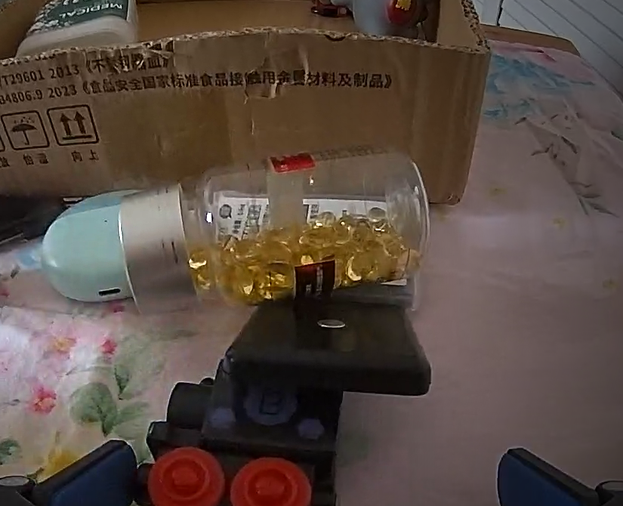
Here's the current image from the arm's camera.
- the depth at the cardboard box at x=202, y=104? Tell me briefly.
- About 20.8cm.
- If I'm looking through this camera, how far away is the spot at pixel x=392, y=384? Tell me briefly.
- Around 13.4cm.
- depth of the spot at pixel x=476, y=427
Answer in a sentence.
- Its depth is about 16.4cm.
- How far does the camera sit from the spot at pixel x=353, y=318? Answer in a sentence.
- The spot at pixel x=353, y=318 sits about 15.9cm away.
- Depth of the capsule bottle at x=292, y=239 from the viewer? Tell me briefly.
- Maybe 16.6cm.
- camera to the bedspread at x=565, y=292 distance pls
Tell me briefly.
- Roughly 20.4cm.
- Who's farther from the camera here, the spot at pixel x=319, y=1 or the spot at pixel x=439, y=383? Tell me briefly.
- Looks like the spot at pixel x=319, y=1.
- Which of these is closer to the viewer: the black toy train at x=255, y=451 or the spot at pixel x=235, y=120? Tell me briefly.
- Looks like the black toy train at x=255, y=451.
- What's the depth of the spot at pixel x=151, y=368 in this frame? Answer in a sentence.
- It's 18.2cm away.
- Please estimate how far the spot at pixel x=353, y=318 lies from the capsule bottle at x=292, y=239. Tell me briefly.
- Best guess: 2.9cm.
